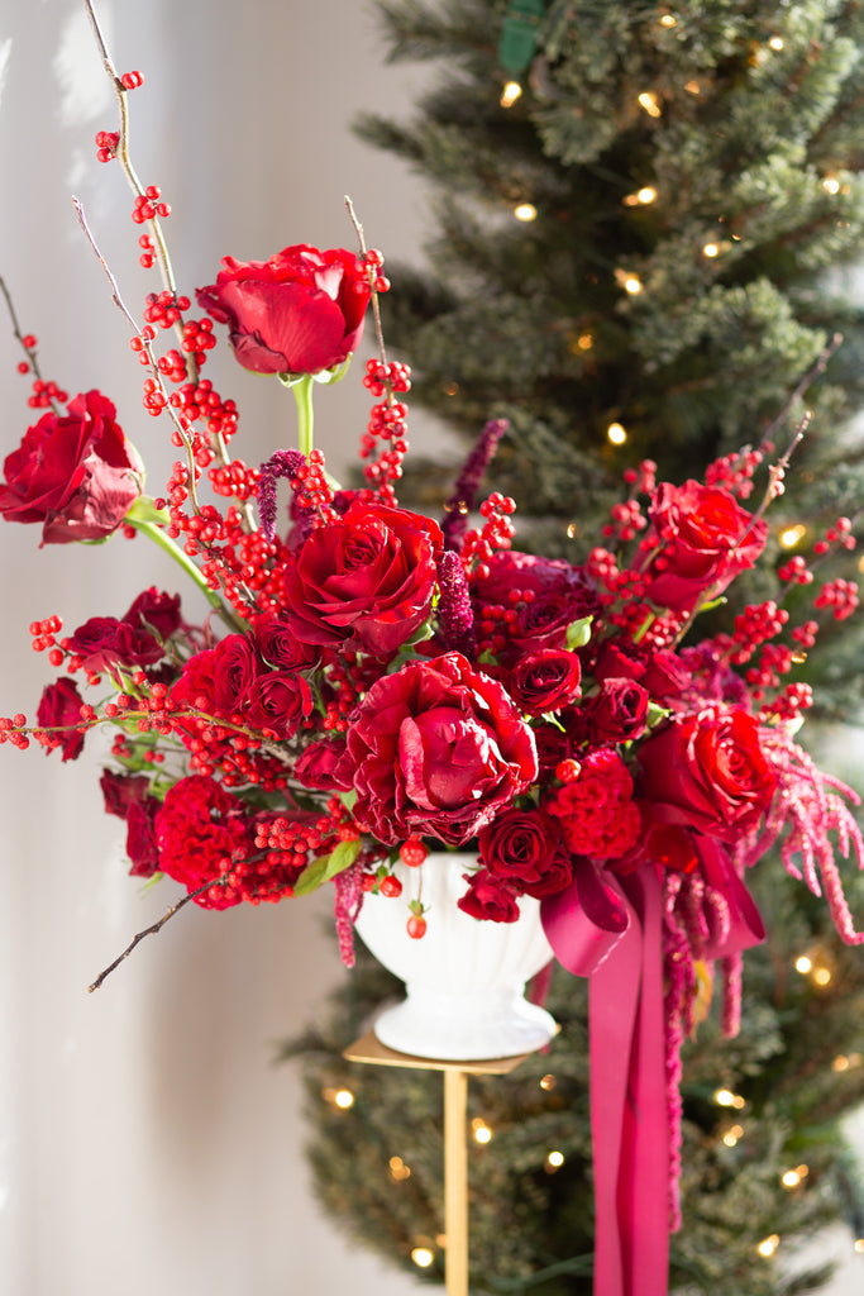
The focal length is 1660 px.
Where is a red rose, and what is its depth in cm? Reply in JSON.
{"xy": [435, 752], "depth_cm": 85.7}
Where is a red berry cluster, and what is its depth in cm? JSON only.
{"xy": [490, 532], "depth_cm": 99.5}
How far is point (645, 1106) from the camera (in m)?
1.074
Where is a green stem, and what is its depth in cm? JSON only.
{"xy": [185, 567], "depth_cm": 107.0}
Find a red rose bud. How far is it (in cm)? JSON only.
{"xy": [291, 309], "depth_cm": 95.4}
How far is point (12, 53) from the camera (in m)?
1.107
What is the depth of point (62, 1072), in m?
1.179
